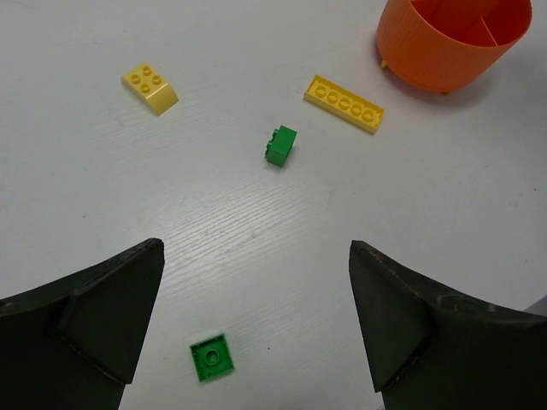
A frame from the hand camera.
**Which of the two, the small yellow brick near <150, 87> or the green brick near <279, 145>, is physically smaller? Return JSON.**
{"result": "green brick"}

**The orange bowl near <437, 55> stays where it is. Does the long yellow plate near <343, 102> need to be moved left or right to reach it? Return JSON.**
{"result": "right"}

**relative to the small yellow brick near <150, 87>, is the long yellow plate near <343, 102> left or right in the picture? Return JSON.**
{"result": "right"}

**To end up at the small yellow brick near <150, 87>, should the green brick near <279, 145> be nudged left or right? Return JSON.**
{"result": "left"}

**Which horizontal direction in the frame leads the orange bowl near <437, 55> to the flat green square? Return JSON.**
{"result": "left"}

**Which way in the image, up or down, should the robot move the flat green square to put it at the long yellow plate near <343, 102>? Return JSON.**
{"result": "up"}

